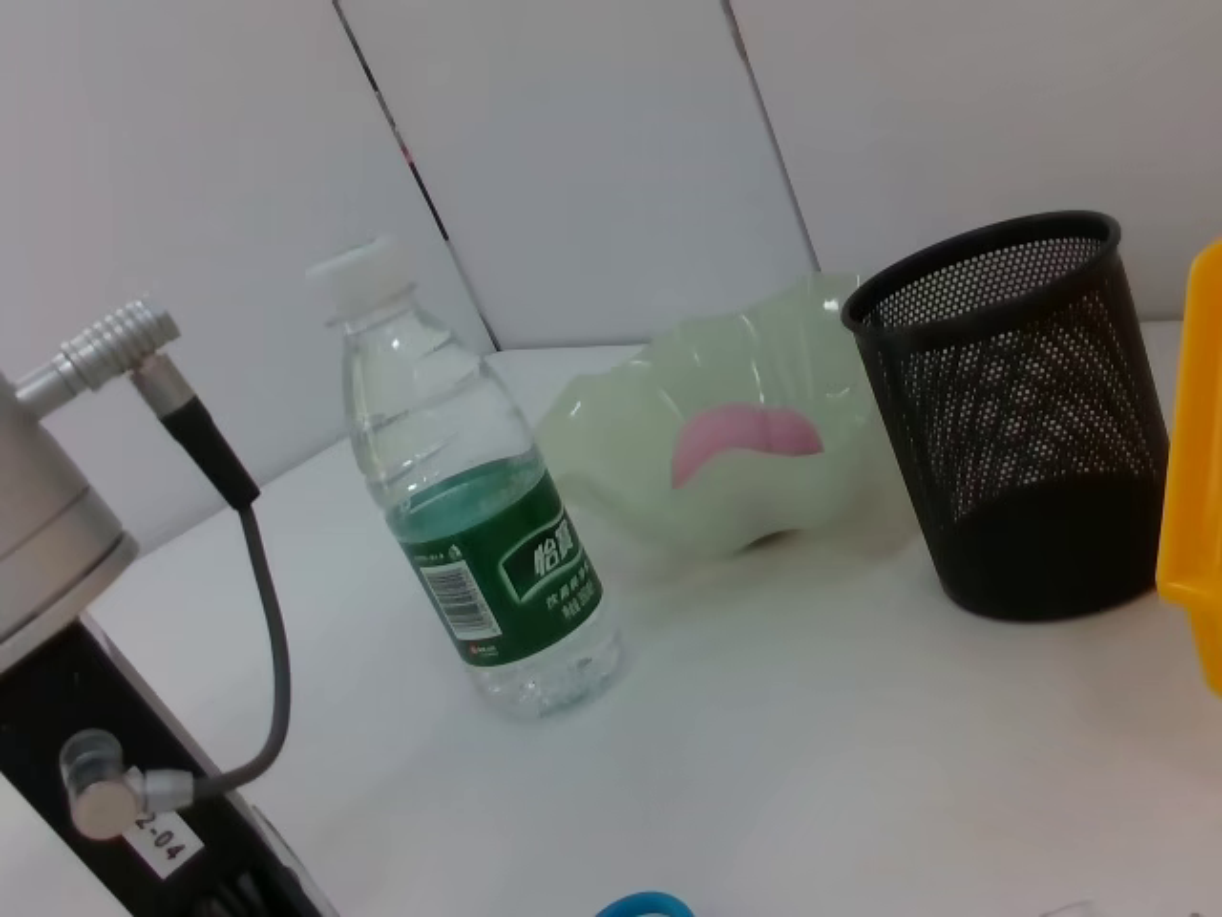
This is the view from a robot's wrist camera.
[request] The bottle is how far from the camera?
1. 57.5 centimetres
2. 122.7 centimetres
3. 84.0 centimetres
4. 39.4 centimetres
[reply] 4
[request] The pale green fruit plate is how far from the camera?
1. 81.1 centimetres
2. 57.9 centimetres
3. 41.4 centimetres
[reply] 2
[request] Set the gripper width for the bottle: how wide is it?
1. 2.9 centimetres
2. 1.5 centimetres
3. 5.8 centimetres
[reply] 3
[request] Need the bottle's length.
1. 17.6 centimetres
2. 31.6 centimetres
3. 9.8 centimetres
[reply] 1
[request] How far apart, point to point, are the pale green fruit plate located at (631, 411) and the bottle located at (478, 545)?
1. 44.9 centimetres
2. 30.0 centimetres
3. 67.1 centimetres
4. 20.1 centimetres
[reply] 4
